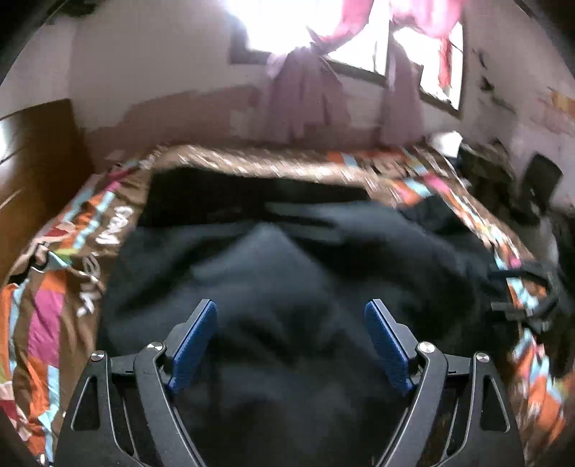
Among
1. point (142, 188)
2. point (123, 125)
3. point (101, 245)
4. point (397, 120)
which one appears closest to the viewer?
point (101, 245)

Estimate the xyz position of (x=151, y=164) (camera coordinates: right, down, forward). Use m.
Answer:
(-0.483, -0.266, 0.628)

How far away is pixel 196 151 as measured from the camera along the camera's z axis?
2.369 feet

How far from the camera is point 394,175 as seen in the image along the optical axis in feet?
3.084

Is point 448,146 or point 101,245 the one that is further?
point 448,146

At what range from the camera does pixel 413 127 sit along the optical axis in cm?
109.0

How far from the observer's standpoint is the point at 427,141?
121.3 centimetres

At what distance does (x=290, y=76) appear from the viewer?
81.5 centimetres

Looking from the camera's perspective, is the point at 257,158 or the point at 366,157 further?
the point at 366,157

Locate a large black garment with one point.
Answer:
(288,273)

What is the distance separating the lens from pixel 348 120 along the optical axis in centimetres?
104.4

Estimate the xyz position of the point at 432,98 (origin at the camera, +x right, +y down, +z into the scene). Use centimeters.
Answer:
(101.5, -101.4, 106.9)

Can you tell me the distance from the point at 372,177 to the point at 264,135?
2.134 ft

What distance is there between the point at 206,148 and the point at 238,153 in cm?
14.0

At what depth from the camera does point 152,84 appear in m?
0.706

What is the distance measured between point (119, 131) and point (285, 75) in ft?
2.922

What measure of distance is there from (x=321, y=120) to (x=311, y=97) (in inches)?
5.31

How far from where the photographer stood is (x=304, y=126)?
961 millimetres
